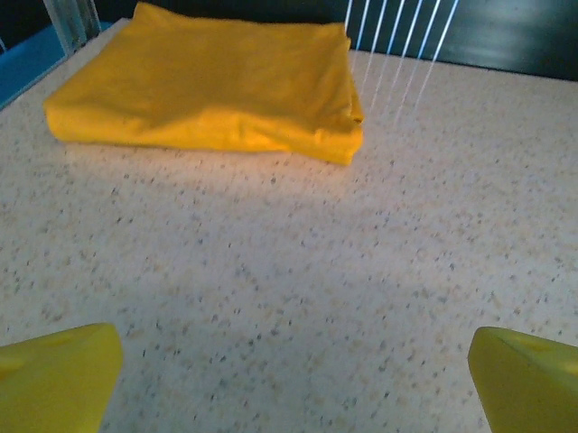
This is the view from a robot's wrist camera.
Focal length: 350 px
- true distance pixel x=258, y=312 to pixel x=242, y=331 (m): 0.013
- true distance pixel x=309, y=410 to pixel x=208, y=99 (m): 0.209
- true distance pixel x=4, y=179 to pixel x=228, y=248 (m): 0.155
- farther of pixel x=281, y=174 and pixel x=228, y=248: pixel x=281, y=174
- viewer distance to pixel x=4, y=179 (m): 0.224
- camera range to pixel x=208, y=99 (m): 0.255
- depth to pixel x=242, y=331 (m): 0.169
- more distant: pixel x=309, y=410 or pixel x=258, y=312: pixel x=258, y=312
